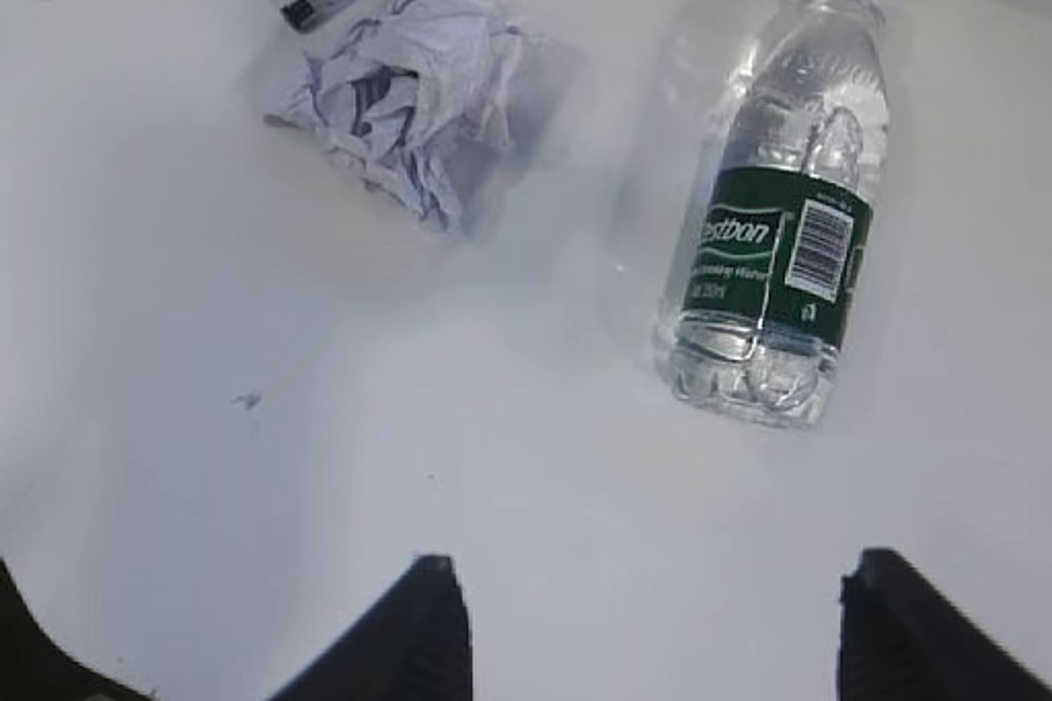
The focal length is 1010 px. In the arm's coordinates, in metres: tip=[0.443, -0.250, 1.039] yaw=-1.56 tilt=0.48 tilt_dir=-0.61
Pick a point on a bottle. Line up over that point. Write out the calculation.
Bottle: pixel (779, 225)
Where the gripper would land: (434, 416)
Offset right in the image ≈ 0.112 m
Offset up in the image ≈ 0.067 m
Image right, in the arm's axes = (cos(yaw), sin(yaw)) = (cos(-1.56), sin(-1.56)) = (0.011, -1.000)
Image up, in the arm's axes = (-sin(yaw), cos(yaw)) = (1.000, 0.011)
Move = offset right × image right + offset up × image up = 0.112 × (0.011, -1.000) + 0.067 × (1.000, 0.011) = (0.068, -0.111) m
Target = tip + move = (0.443, -0.250) + (0.068, -0.111) = (0.511, -0.361) m
Length of the move = √(0.068² + (-0.111)²) = 0.130 m
Lined up already (within 0.02 m)? 0.130 ≥ 0.02, so no
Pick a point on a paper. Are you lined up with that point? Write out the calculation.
Paper: pixel (401, 93)
Where the gripper would land: (434, 416)
Offset right in the image ≈ -0.013 m
Offset up in the image ≈ 0.105 m
Image right, in the arm's axes = (cos(yaw), sin(yaw)) = (cos(-1.56), sin(-1.56)) = (0.011, -1.000)
Image up, in the arm's axes = (-sin(yaw), cos(yaw)) = (1.000, 0.011)
Move = offset right × image right + offset up × image up = -0.013 × (0.011, -1.000) + 0.105 × (1.000, 0.011) = (0.105, 0.014) m
Target = tip + move = (0.443, -0.250) + (0.105, 0.014) = (0.548, -0.236) m
Length of the move = √(0.105² + 0.014²) = 0.106 m
Lined up (within 0.02 m)? 0.106 ≥ 0.02, so no
